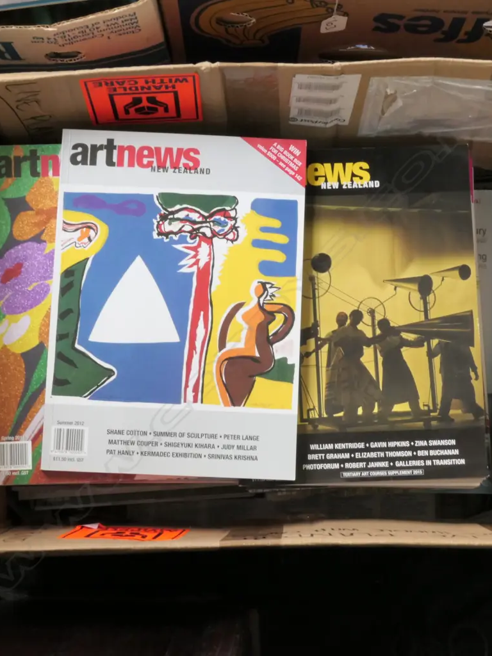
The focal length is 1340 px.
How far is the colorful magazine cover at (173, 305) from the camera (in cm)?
113.3
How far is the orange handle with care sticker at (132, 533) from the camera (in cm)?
112.7
